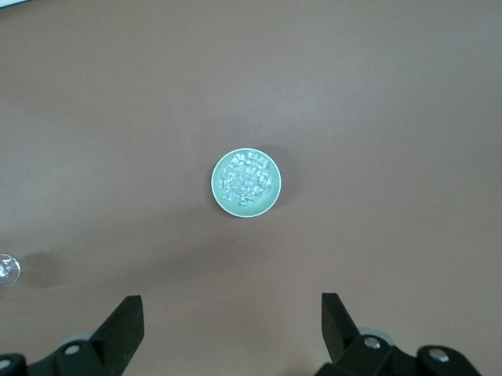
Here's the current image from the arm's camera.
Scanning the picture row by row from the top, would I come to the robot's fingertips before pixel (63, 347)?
yes
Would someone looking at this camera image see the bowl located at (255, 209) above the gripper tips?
yes
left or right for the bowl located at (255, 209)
right
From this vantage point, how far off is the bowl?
about 608 mm
